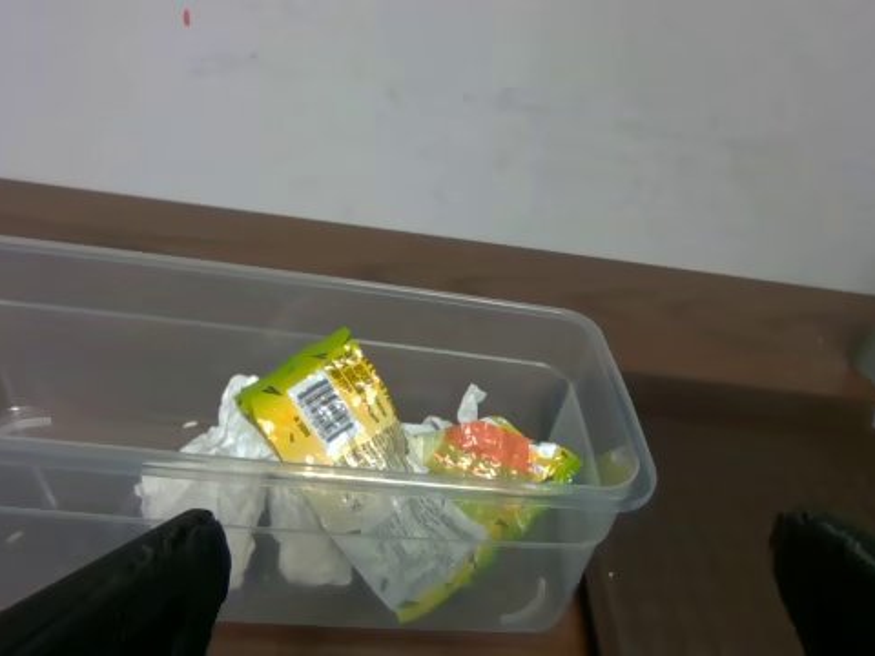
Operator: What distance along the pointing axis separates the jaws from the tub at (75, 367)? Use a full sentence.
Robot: In the gripper's forward direction, the gap from the tips to the tub at (75, 367) measures 19.4 centimeters.
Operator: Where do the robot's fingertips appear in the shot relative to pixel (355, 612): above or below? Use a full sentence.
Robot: In the shot, the robot's fingertips are above pixel (355, 612).
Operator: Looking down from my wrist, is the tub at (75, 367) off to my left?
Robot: yep
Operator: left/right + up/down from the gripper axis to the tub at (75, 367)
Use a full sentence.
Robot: To line the gripper up with the tub at (75, 367) in its own frame, it should move 21.9 centimeters to the left and 8.0 centimeters down.
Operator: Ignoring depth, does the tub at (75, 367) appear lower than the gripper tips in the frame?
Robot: Nope.
